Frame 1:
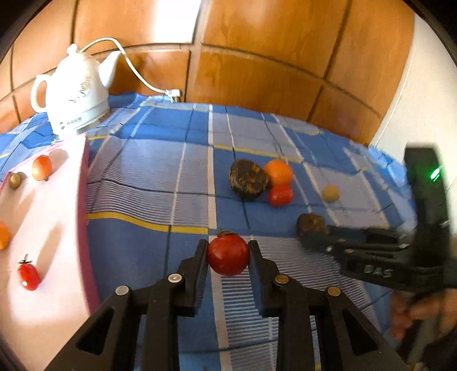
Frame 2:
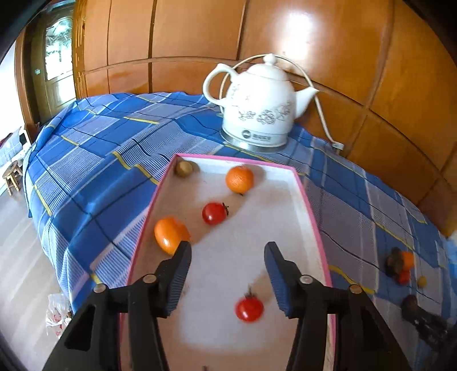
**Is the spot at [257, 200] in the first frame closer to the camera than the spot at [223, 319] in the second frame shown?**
no

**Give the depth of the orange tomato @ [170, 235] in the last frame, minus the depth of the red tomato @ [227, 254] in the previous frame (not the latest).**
55mm

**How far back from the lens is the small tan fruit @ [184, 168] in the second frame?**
245mm

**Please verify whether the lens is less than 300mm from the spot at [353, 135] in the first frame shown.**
no

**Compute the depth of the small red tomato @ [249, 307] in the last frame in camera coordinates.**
125mm

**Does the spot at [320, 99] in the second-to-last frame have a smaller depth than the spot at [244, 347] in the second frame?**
no

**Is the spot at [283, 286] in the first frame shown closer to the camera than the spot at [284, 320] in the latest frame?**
yes

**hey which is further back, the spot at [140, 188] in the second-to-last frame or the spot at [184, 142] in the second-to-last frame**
the spot at [184, 142] in the second-to-last frame

